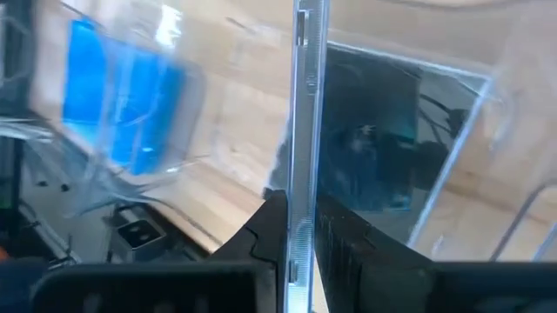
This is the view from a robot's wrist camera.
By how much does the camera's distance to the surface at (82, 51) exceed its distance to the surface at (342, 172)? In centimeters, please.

12.3 cm

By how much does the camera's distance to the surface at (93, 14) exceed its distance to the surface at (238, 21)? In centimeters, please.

13.2 cm

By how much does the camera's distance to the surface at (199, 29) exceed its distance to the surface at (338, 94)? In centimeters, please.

7.7 cm

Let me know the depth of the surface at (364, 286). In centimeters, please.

6.4 cm

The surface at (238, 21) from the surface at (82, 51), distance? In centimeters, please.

21.9 cm

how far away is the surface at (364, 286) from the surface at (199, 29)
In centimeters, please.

30.7 cm

